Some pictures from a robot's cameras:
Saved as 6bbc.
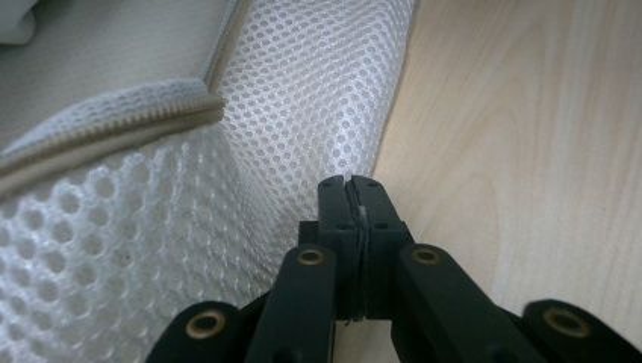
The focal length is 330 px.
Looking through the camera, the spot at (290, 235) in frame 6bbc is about one hundred five millimetres away.
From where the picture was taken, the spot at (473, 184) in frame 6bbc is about one hundred eighteen millimetres away.
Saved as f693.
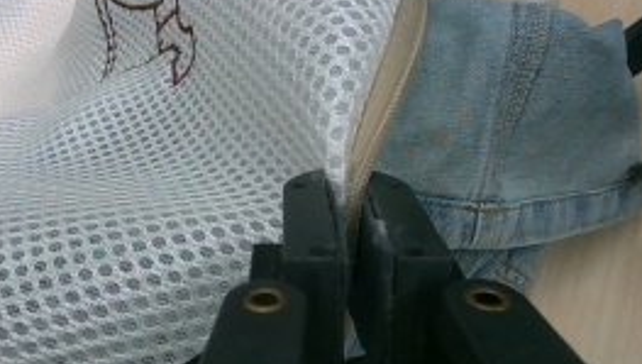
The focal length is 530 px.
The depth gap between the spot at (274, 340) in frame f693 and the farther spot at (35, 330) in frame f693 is forty-six millimetres.
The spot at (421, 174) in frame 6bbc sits one hundred twenty millimetres from the camera.
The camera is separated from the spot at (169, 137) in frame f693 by one hundred seventy-eight millimetres.
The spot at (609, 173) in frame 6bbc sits one hundred eighteen millimetres from the camera.
